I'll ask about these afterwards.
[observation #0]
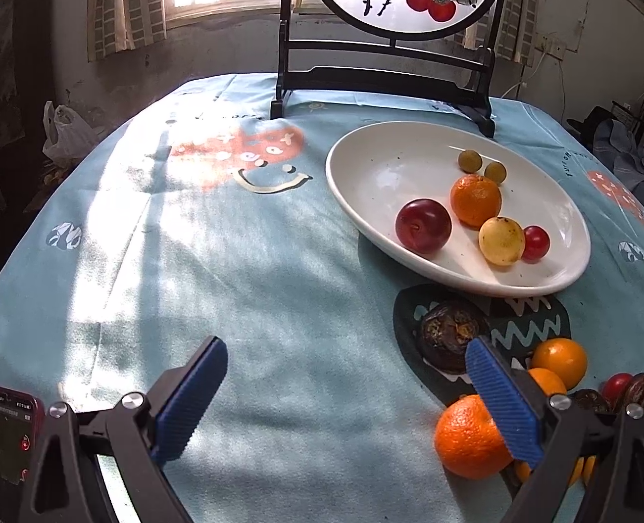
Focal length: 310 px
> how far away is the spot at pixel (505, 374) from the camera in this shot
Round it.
8 cm.
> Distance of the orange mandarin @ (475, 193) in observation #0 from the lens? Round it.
22 cm.
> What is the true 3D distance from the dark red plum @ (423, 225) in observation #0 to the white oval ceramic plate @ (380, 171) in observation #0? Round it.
12 cm.
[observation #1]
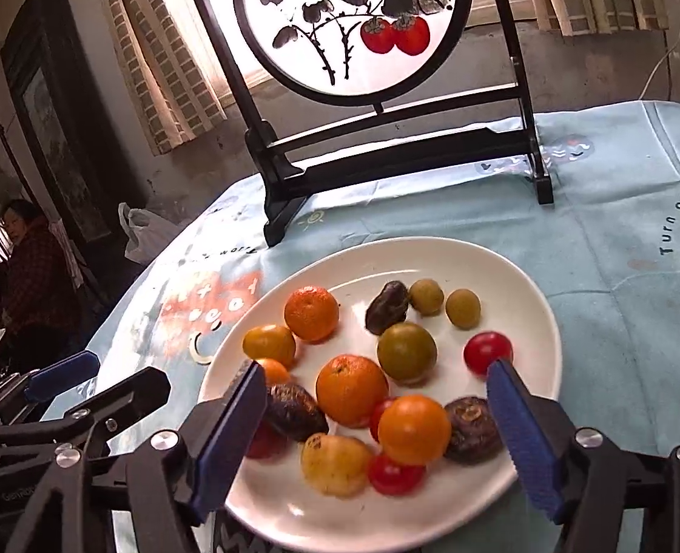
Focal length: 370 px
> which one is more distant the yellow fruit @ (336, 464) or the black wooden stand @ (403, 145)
The black wooden stand.
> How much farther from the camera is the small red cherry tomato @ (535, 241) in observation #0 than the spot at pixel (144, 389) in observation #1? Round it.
6 cm.
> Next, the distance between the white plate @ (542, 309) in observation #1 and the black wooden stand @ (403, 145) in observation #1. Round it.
30 cm.
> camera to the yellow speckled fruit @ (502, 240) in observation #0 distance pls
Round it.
19 cm.
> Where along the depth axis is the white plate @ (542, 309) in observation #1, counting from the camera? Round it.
21 cm.
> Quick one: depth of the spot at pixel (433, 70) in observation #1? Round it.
34 cm.
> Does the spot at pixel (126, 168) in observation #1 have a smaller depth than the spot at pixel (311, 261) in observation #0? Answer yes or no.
No.
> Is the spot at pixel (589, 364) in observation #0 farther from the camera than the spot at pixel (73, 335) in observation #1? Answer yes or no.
No.
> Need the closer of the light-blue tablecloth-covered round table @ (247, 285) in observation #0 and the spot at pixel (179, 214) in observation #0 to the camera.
The light-blue tablecloth-covered round table @ (247, 285) in observation #0.
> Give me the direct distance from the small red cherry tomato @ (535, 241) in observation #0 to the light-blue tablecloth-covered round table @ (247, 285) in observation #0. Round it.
22 cm.
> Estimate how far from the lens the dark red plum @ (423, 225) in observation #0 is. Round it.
19 cm.
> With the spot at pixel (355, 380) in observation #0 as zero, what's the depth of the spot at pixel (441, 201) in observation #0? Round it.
11 cm.
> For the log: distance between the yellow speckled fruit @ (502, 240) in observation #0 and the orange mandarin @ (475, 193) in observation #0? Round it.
5 cm.
